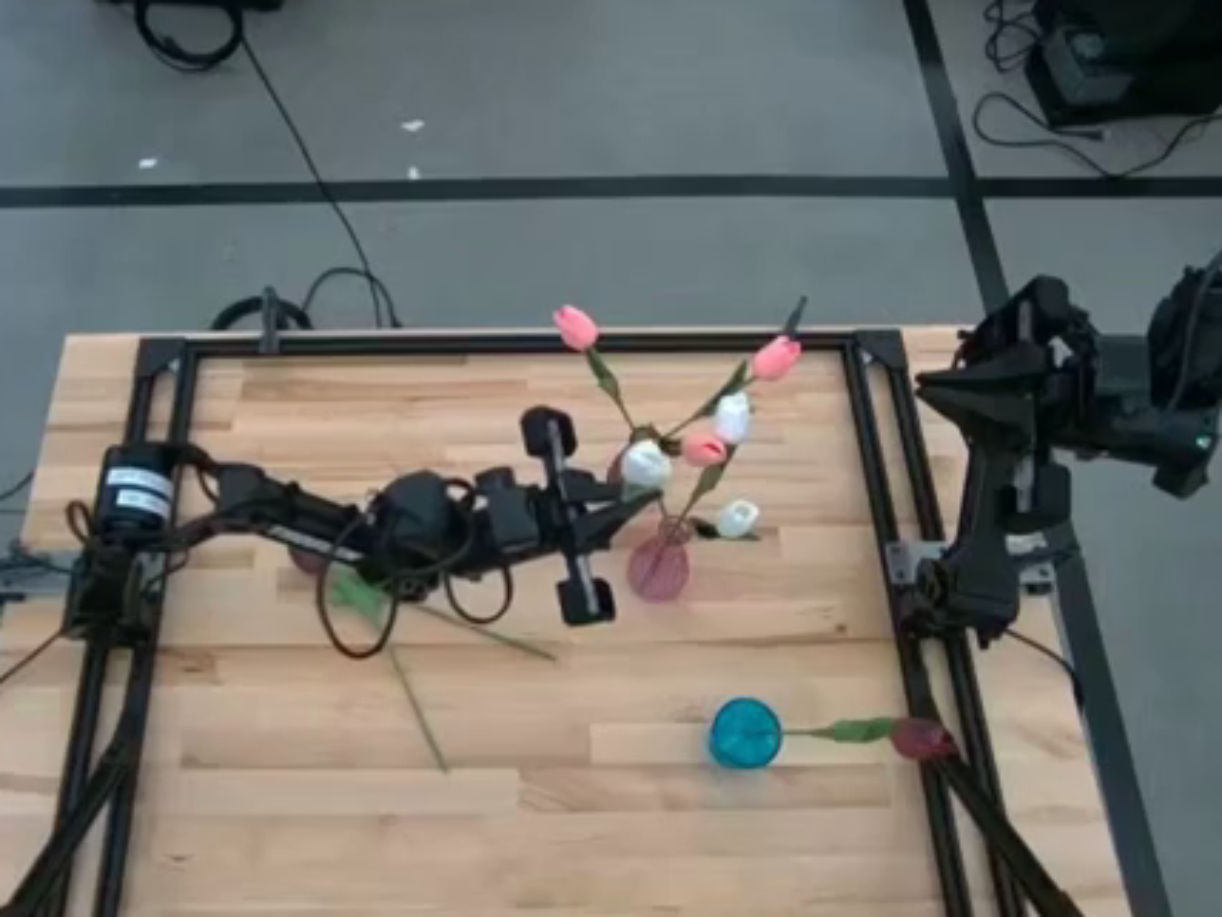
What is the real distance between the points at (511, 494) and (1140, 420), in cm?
42.8
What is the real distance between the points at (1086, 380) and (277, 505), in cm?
59.7
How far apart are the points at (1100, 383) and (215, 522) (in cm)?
63.1
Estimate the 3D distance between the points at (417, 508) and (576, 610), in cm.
15.3
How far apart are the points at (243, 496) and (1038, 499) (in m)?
0.57
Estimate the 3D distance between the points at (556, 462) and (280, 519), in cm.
23.5
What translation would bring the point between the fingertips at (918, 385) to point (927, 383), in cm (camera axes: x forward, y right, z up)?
0.4, 0.8, 0.2
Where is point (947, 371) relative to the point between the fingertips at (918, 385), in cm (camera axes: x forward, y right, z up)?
-0.5, 1.8, 1.0
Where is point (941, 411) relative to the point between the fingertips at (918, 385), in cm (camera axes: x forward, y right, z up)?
-0.1, 1.6, -1.9
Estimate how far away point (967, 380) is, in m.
0.66
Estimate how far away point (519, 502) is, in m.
0.71
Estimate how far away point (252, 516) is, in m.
0.71
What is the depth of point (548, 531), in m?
0.76
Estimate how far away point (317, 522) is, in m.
0.76
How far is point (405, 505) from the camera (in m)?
0.74
